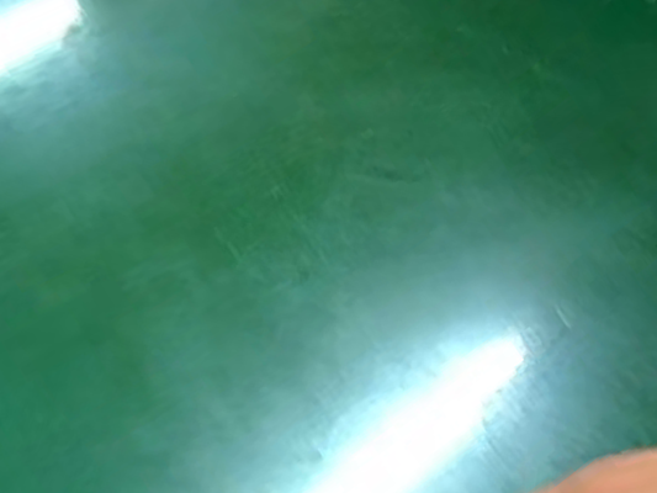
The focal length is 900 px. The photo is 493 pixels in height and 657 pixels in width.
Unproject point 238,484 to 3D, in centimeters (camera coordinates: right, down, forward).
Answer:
(-4.0, 11.4, 45.5)

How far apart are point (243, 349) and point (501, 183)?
166mm

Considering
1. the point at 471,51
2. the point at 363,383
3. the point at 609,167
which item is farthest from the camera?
the point at 471,51

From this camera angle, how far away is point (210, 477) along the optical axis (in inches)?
18.13

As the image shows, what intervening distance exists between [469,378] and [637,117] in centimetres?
20.2

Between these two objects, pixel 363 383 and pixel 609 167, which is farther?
pixel 609 167

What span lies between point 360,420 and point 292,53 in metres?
0.26

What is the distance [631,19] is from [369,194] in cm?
21.2

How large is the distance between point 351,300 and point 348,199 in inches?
2.59

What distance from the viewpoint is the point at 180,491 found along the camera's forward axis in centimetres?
46.2

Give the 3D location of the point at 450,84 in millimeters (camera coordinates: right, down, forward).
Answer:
(75, -99, 548)

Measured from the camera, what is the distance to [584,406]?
0.43 metres

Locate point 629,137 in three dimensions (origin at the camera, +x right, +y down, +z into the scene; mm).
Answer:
(180, -66, 517)

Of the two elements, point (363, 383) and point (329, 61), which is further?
point (329, 61)

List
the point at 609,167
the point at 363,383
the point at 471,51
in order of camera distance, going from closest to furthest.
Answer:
the point at 363,383 < the point at 609,167 < the point at 471,51

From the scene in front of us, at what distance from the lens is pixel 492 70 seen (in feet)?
1.81

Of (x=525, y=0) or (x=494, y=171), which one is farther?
(x=525, y=0)

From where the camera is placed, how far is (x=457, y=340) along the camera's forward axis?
0.46m

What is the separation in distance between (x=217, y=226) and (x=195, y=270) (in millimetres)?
29

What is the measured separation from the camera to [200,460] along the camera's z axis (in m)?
0.47

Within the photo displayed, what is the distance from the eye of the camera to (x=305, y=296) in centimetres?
49.2

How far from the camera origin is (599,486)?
1.183ft

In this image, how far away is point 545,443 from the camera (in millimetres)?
424
